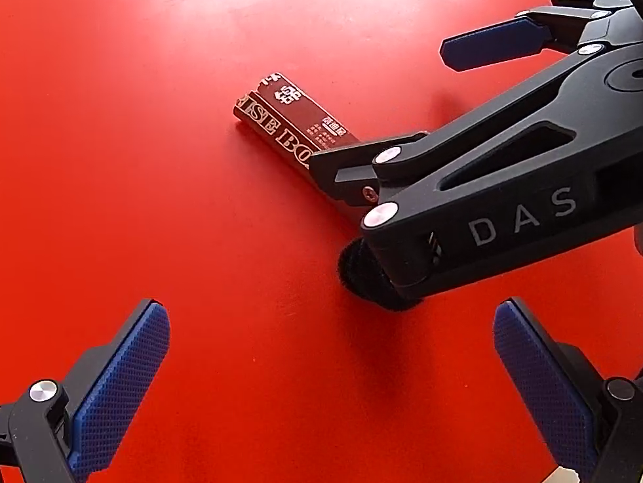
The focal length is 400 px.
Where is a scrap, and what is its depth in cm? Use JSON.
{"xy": [360, 275], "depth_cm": 12.6}
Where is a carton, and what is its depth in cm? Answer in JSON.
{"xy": [288, 120], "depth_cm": 16.0}
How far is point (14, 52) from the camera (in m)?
0.188
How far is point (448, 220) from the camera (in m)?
0.073
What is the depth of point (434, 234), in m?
0.077
